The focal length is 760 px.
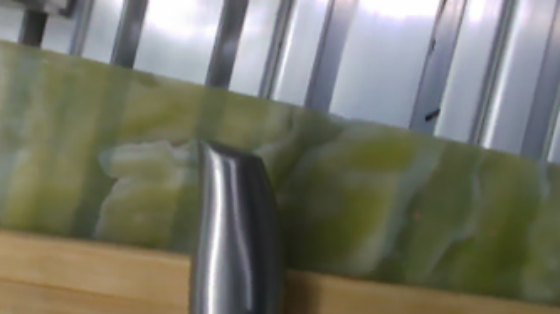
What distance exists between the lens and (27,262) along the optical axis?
11.03 inches

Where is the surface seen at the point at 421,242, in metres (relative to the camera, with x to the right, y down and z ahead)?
(0.052, 0.032, 0.284)

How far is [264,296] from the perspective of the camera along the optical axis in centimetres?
21.2

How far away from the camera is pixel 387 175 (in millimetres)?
287

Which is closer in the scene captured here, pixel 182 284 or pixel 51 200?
pixel 182 284

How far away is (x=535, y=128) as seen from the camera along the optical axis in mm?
286

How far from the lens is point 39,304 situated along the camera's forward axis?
0.913 ft

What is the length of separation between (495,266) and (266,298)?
0.349 ft

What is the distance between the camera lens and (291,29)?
0.298 m

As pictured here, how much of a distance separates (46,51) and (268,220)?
139 millimetres

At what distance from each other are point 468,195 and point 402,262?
0.112 ft

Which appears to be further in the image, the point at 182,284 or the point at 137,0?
the point at 137,0

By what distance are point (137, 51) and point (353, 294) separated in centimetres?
12.8

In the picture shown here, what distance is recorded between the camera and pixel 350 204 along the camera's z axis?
0.287 metres

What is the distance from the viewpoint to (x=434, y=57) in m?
0.292

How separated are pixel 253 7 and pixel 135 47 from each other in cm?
4.9

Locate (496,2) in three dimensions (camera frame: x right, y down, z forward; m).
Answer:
(0.079, -0.056, 0.291)

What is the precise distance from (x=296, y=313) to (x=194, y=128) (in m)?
0.082

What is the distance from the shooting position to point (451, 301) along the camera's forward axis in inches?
10.43

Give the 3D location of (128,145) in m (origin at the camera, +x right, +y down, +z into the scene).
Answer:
(-0.060, -0.005, 0.298)
